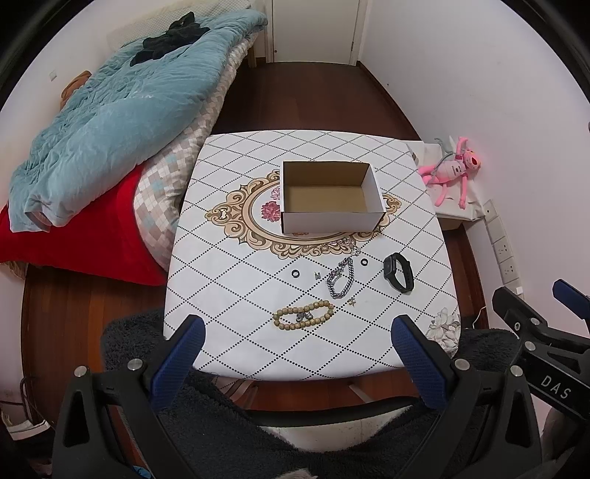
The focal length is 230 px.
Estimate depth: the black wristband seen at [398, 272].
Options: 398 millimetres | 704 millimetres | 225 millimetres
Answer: 398 millimetres
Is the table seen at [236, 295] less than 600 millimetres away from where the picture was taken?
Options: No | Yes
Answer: Yes
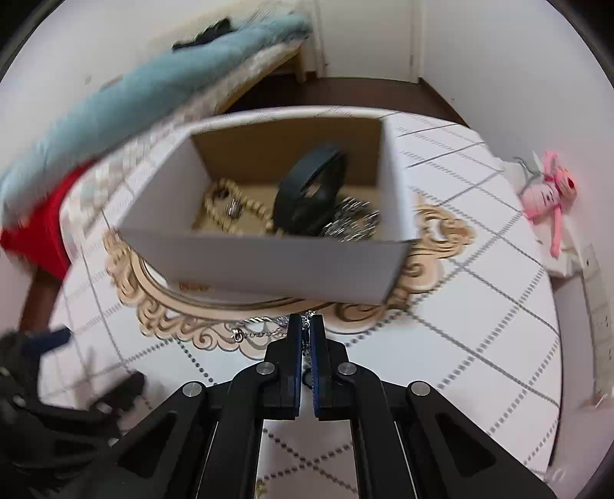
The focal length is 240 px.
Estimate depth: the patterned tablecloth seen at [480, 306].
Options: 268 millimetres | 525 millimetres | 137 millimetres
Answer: 137 millimetres
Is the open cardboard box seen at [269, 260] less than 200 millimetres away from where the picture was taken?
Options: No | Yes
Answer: Yes
